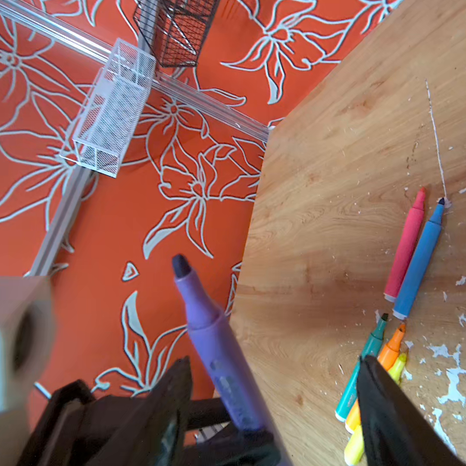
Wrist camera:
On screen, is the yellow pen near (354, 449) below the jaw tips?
yes

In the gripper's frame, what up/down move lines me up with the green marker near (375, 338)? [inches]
6.8 in down

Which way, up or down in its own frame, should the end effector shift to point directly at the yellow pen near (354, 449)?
down

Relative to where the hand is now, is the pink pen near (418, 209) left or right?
right

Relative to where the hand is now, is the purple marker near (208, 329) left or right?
left

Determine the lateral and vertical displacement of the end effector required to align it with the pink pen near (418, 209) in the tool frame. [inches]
6.3 in right / 2.3 in down

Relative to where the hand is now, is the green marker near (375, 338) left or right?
right

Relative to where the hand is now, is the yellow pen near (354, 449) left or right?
right

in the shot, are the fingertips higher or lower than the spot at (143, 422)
higher

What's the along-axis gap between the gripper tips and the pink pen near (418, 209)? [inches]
8.6 in

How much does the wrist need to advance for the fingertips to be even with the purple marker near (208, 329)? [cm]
1.4 cm

